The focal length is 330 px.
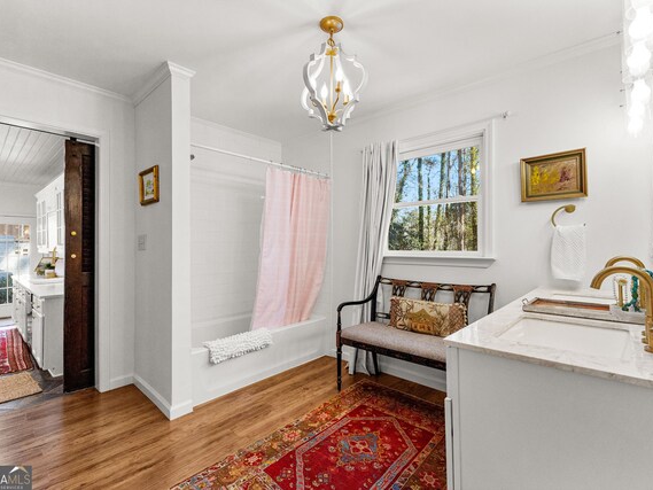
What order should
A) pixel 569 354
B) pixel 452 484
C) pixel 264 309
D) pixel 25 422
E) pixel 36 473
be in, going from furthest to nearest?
pixel 264 309, pixel 25 422, pixel 36 473, pixel 452 484, pixel 569 354

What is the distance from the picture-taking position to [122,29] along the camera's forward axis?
196 centimetres

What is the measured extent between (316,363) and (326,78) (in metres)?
2.62

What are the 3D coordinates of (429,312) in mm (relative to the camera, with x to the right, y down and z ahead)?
(822, 539, 2626)

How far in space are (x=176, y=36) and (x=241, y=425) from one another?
2.52 metres

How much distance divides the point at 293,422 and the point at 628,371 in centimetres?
191

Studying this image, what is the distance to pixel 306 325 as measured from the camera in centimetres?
339

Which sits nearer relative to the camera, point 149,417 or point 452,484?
point 452,484

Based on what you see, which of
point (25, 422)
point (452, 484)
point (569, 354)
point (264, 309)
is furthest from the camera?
point (264, 309)

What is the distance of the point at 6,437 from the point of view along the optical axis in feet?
6.66

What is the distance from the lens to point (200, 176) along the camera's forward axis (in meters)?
3.48

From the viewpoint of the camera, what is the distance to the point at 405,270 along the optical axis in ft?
9.92

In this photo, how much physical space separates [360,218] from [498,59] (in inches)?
65.1

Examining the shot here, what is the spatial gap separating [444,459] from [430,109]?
103 inches

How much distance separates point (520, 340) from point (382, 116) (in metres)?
2.47

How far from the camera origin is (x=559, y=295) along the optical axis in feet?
6.42

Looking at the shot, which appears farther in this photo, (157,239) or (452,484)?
(157,239)

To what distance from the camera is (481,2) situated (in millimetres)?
1773

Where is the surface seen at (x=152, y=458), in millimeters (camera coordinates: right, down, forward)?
(-983, 1203, 1858)

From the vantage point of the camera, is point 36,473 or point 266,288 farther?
point 266,288

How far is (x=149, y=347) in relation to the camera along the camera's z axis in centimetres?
260

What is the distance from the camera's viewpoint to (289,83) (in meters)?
2.66

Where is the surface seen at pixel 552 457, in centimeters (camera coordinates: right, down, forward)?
(64, 60, 94)
